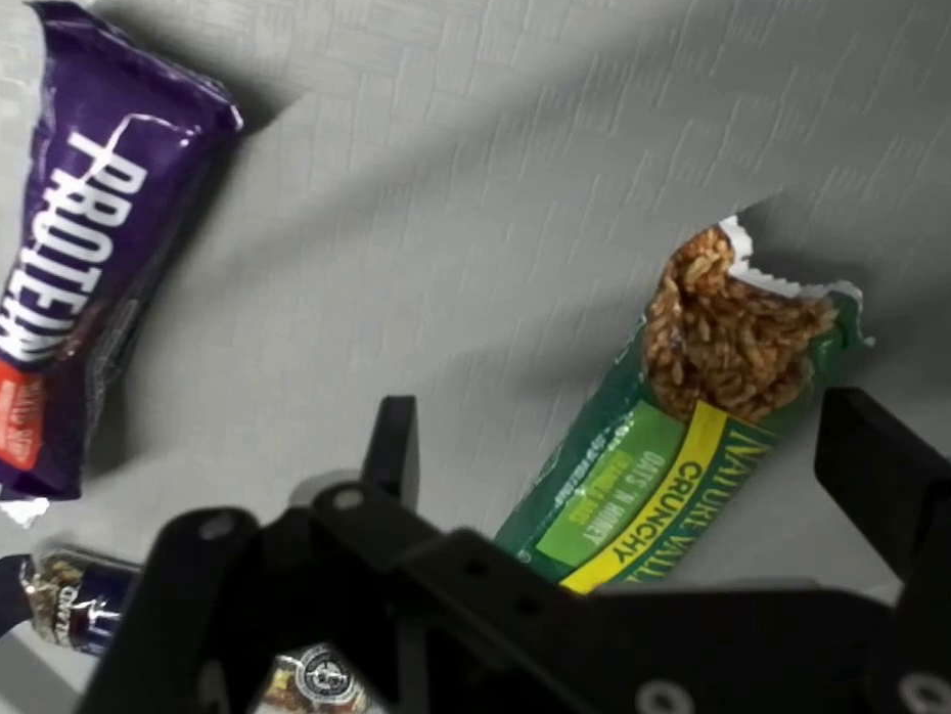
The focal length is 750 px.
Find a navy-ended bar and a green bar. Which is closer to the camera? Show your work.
Navy-ended bar: at (86, 595), depth: about 24.2 cm
Green bar: at (634, 469), depth: about 17.8 cm
Depths: 17.8 < 24.2
Closer to the camera: green bar
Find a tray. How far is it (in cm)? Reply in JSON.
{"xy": [391, 283], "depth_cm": 19.3}
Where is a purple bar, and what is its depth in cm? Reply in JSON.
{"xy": [83, 243], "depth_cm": 17.1}
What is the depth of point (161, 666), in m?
0.080
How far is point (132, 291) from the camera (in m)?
0.189
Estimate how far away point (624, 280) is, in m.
0.185
